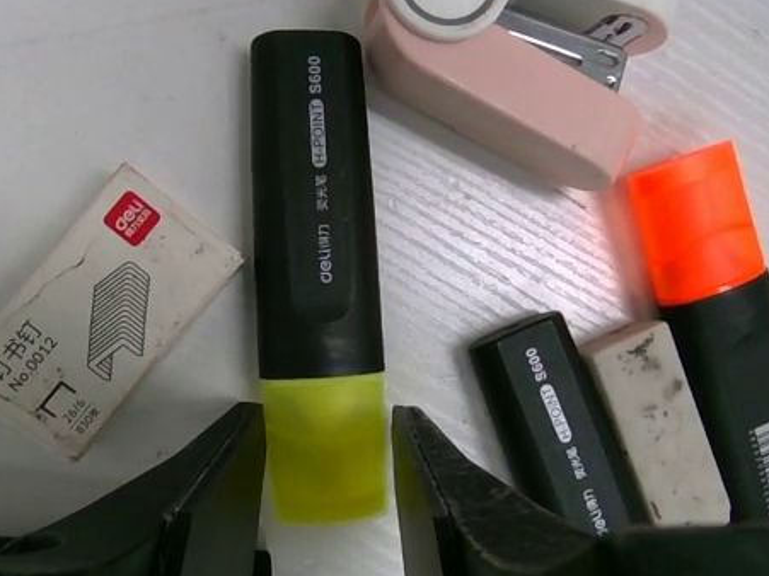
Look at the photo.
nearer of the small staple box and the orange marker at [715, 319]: The small staple box
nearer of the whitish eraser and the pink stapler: The pink stapler
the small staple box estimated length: 0.055 metres
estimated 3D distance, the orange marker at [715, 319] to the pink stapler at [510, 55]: 0.077 metres
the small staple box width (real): 0.028 metres
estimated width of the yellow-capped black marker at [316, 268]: 0.026 metres
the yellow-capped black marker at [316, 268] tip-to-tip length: 0.106 metres
